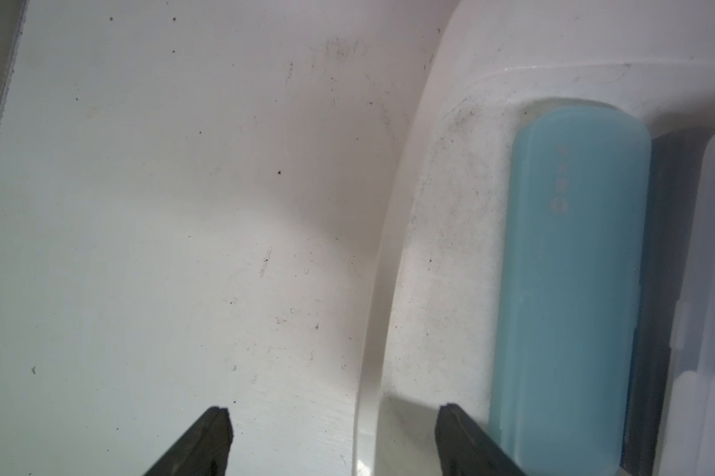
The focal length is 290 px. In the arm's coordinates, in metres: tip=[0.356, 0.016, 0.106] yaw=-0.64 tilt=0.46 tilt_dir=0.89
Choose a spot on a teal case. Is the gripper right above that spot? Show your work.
Teal case: at (571, 291)
Where the gripper would land: (333, 335)
Offset right in the image ≈ 0.143 m
Offset up in the image ≈ 0.028 m
Image right, in the arm's axes = (cos(yaw), sin(yaw)) = (cos(-0.64), sin(-0.64)) = (0.802, -0.597)
Image up, in the arm's axes = (-sin(yaw), cos(yaw)) = (0.597, 0.802)
Move = offset right · image right + offset up · image up = 0.143 · (0.802, -0.597) + 0.028 · (0.597, 0.802) = (0.131, -0.063) m
New position = tip + move = (0.356, 0.016) + (0.131, -0.063) = (0.487, -0.047) m
Distance to move = √(0.131² + (-0.063)²) = 0.145 m
Lined up (within 0.02 m)? 0.145 ≥ 0.02, so no
